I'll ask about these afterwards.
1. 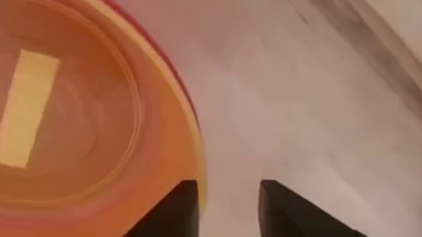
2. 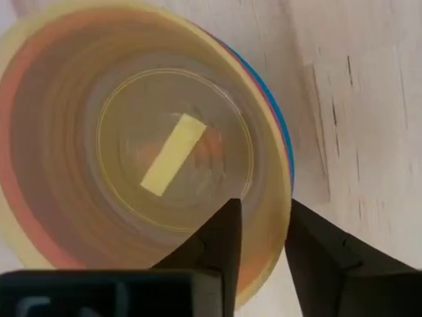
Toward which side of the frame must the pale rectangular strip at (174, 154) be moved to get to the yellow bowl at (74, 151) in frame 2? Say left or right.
left

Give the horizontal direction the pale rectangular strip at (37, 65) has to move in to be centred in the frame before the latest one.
right

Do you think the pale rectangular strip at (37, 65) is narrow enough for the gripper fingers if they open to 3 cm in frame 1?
yes

